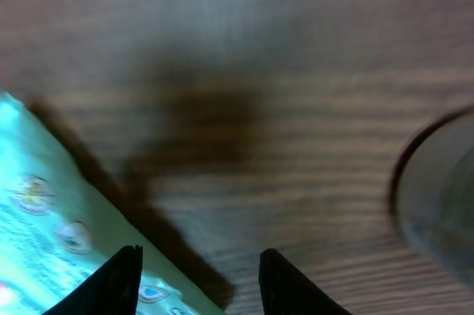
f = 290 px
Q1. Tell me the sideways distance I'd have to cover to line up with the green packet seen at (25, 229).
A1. Left by 2.5 inches.

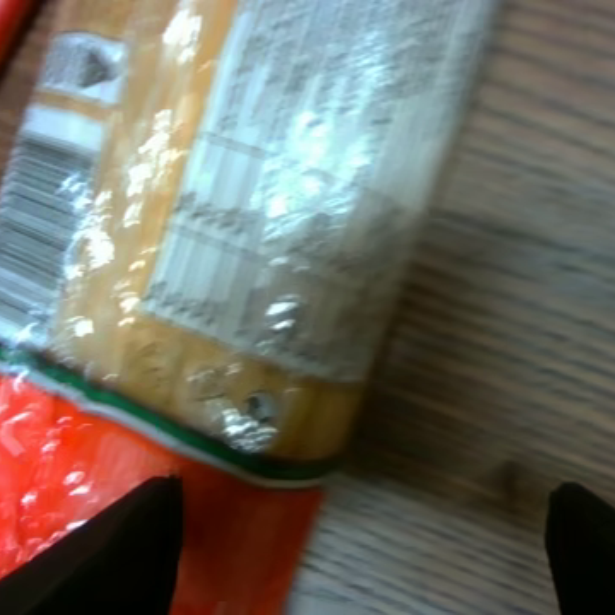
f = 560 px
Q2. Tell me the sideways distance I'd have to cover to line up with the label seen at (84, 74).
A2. Left by 2.0 inches.

